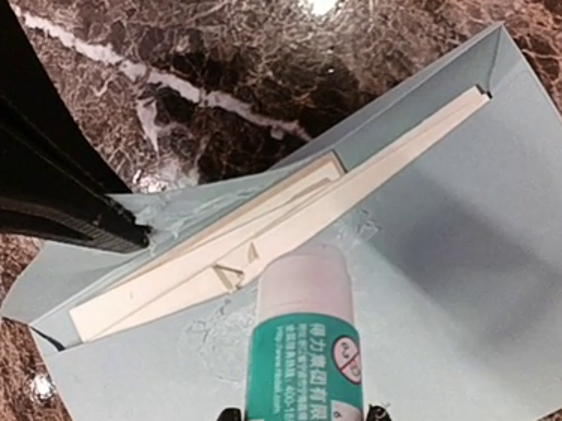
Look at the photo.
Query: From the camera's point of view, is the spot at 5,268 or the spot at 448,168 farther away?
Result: spot at 5,268
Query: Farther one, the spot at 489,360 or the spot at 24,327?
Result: spot at 24,327
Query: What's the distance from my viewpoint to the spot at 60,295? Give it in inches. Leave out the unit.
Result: 7.8
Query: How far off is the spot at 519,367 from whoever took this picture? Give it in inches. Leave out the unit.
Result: 5.4
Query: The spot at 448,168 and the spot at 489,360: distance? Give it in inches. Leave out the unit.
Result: 2.3
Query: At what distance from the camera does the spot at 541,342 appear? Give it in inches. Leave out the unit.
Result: 5.3
